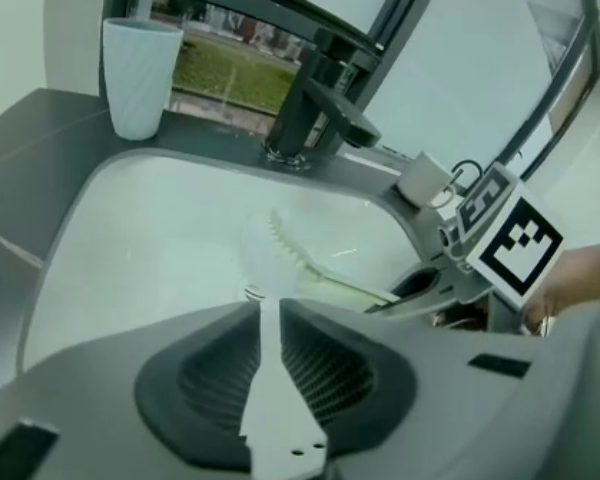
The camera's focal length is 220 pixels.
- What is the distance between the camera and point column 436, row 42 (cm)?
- 68.4 centimeters.
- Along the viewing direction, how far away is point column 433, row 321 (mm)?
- 188 millimeters.
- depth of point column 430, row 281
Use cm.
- 23.2 centimeters.
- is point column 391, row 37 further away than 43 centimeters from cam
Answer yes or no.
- Yes.
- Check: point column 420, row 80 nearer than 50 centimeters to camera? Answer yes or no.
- No.
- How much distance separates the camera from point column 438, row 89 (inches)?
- 36.0 inches.
